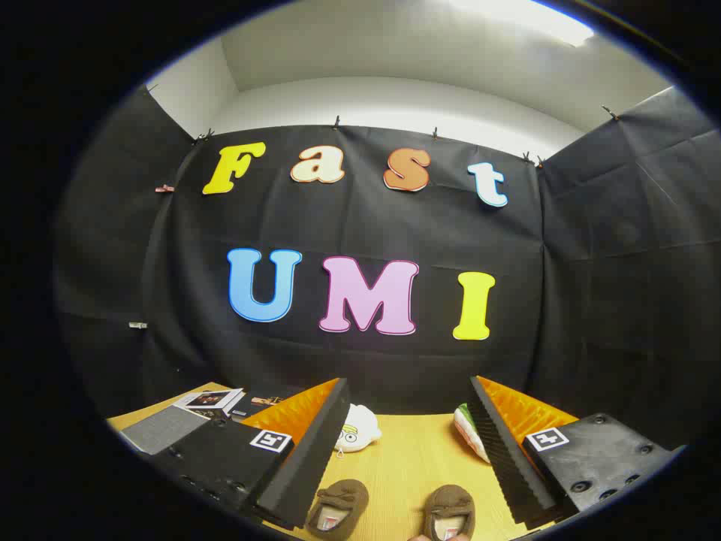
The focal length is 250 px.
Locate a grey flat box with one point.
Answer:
[165, 430]

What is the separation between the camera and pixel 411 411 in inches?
32.25

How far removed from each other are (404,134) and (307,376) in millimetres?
1336

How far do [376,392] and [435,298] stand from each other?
48.4cm

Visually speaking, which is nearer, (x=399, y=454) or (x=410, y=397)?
(x=399, y=454)

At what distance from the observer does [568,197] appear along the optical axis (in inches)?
33.17

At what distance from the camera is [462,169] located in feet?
3.372

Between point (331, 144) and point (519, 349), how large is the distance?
1.395m

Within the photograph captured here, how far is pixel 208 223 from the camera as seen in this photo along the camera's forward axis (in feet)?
3.257

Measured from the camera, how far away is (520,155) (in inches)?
44.09

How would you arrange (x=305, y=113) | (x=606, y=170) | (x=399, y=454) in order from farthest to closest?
(x=305, y=113)
(x=606, y=170)
(x=399, y=454)

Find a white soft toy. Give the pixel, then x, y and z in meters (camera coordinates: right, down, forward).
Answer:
[358,430], at (-0.030, 0.454, 0.494)

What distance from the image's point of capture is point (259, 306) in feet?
3.027

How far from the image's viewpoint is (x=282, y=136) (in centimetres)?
106.0

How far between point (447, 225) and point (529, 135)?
46.75 inches

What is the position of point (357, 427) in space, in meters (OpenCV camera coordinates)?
(-0.033, 0.448, 0.506)

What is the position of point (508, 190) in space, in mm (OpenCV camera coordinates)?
(710, -476, 1011)

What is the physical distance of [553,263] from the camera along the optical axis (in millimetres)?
900

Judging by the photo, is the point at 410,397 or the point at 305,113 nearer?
the point at 410,397

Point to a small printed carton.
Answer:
(212, 401)

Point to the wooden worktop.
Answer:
(399,466)
